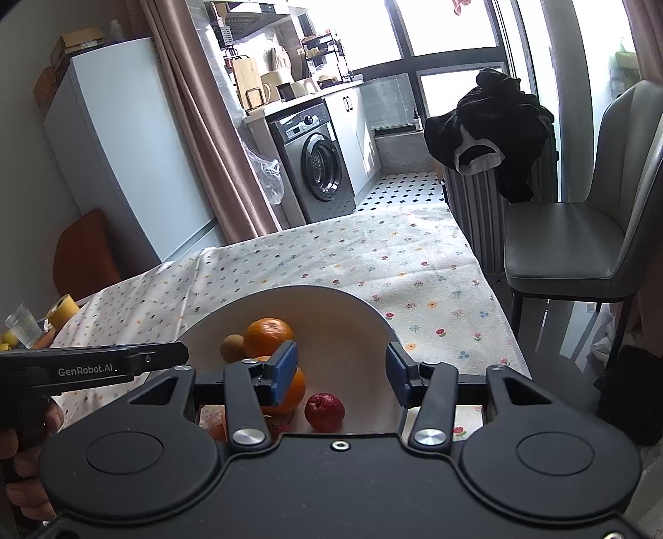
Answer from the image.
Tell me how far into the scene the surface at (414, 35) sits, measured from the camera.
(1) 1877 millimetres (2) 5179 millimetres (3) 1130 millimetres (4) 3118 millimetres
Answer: 1
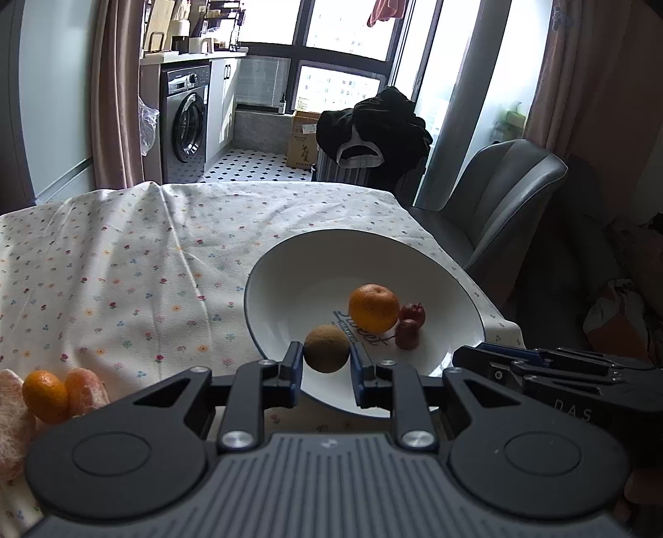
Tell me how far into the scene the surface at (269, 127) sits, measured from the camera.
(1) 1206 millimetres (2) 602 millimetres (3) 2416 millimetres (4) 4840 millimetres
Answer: 3
